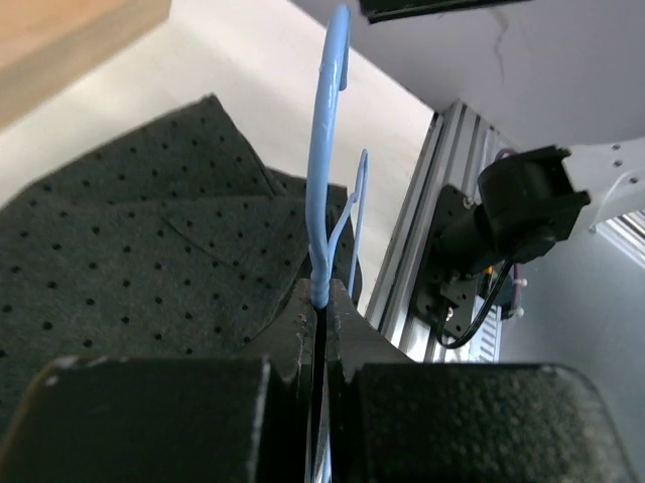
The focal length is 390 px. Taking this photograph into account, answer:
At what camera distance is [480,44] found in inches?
22.39

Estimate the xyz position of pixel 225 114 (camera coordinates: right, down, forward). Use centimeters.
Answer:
(-8.2, -10.6, 33.3)

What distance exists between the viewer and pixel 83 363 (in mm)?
36

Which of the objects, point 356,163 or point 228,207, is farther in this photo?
point 356,163

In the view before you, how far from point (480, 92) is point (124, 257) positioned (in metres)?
0.578

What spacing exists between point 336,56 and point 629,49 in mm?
613

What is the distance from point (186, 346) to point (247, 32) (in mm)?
390

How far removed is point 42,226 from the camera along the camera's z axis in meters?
0.231

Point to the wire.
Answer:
(329,151)

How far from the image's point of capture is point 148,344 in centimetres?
23.2

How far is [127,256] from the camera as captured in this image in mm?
245

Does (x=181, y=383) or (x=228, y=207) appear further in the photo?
(x=228, y=207)

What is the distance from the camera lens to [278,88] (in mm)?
452

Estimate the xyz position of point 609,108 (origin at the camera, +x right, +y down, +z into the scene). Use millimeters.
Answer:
(418, -192, 570)

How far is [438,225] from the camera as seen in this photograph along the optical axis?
45.6cm

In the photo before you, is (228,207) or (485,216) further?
(485,216)

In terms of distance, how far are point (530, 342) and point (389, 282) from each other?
0.199 m

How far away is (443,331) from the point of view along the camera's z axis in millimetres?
385
